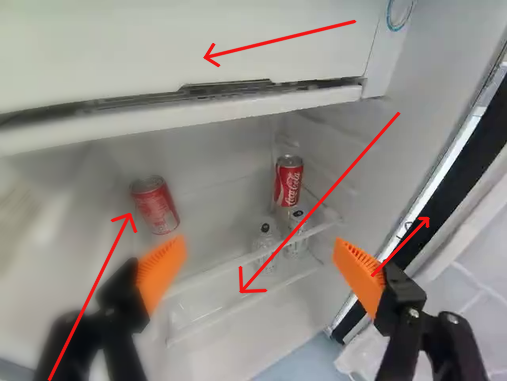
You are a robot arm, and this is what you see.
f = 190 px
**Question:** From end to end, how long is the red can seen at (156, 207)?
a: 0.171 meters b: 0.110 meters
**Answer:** b: 0.110 meters

